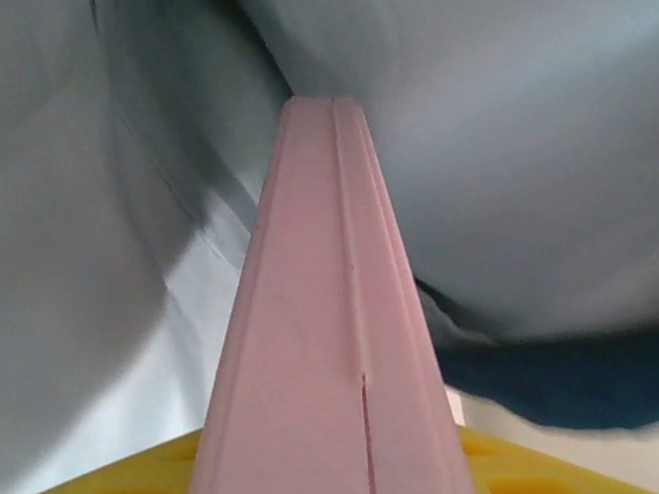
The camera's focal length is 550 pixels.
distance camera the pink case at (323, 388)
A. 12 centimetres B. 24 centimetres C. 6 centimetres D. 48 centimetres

C

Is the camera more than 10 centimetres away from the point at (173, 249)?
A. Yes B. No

A

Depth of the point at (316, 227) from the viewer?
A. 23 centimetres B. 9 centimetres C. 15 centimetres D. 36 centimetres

B

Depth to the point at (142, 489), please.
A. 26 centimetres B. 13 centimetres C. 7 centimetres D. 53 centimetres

C

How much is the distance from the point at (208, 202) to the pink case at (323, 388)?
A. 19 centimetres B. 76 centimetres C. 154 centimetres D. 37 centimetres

A

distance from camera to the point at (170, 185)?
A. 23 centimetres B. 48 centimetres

A

